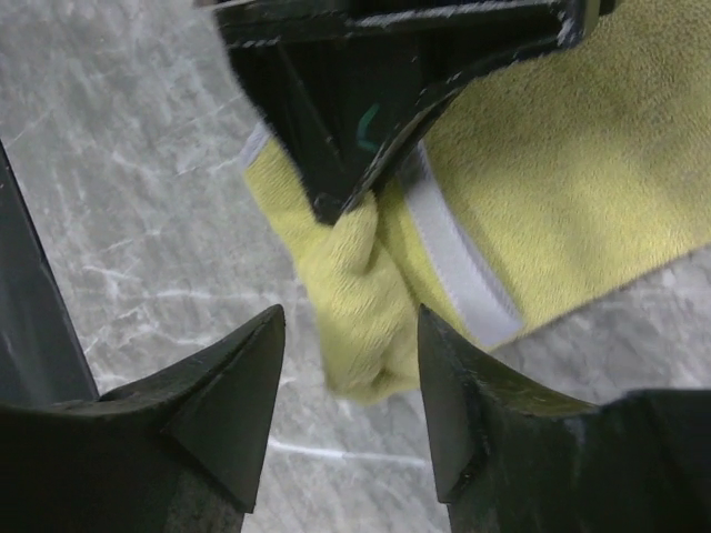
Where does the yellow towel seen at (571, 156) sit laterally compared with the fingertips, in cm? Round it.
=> Right: 8 centimetres.
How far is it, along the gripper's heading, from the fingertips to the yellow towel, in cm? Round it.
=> ~5 centimetres.
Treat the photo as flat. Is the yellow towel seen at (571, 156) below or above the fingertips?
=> Above.
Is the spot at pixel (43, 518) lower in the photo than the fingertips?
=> Yes.
